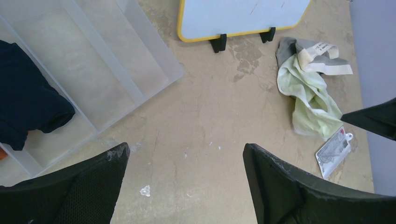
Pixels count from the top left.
- Euclidean distance to the navy underwear seen at [28, 102] from fingertips: 178 millimetres.
